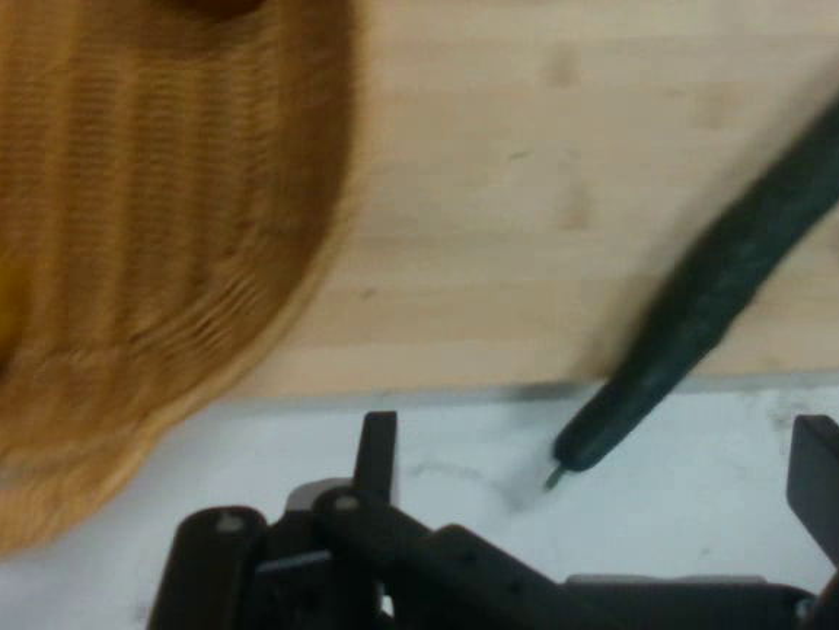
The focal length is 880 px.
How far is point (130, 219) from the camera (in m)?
0.386
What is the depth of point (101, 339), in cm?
37.5
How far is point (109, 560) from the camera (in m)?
0.376
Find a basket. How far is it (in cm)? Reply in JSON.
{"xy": [149, 295], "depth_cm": 38.0}
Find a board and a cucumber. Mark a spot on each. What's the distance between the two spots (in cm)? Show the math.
Board: pixel (558, 149), depth ≈ 42.2 cm
Cucumber: pixel (749, 267), depth ≈ 39.1 cm
Gap in the image plane ≈ 9.8 cm
Depth gap = 42.2 − 39.1 = 3.1 cm
Distance = √(gap in the image plane² + depth gap²) = √(9.8² + 3.1²) = 10.3 cm
